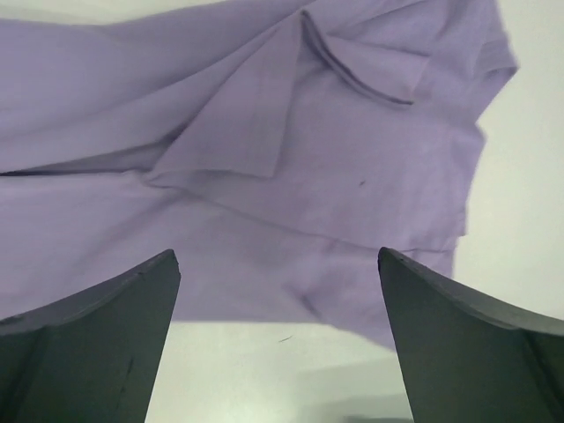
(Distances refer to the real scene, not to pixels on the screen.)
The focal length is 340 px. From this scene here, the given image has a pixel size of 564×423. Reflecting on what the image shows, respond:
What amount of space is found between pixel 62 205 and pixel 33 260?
0.050 meters

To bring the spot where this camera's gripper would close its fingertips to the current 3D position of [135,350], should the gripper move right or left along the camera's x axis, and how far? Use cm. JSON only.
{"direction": "left", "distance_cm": 4.4}

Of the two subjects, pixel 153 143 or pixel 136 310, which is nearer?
pixel 136 310

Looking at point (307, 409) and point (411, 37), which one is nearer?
point (411, 37)

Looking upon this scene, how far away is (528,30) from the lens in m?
0.262

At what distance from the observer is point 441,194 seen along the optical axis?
28.9cm

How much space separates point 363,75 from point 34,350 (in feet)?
0.811

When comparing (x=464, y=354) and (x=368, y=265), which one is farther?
(x=368, y=265)

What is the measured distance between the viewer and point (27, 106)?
0.793ft

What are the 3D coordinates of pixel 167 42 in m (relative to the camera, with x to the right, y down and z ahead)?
(-0.083, -0.121, 0.245)

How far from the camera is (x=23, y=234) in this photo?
258 mm

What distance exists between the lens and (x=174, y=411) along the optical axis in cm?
29.8

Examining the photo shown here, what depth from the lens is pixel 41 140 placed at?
244 millimetres

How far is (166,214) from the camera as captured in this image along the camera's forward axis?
0.268 meters

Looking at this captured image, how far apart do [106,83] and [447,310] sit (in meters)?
0.255

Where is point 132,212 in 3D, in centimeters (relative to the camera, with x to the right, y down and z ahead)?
(-11.6, -0.1, 26.4)

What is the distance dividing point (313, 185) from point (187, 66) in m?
0.128

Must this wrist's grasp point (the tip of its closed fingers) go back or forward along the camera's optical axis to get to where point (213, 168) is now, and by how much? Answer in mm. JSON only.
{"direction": "forward", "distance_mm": 112}

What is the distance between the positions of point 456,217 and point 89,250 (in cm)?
30.3

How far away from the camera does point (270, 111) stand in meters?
0.259

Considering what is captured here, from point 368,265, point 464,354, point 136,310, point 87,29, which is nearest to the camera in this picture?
point 464,354

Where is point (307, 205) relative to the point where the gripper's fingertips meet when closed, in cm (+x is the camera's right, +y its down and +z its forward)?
(2.0, -2.4, 13.3)

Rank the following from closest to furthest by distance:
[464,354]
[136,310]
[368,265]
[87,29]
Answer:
[464,354], [136,310], [87,29], [368,265]

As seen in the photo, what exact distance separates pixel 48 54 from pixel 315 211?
223mm

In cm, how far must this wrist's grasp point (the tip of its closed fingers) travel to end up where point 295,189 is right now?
13.4

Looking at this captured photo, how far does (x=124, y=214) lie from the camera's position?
0.264 m

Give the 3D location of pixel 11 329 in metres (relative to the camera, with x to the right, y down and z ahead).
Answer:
(-0.053, 0.022, 0.066)
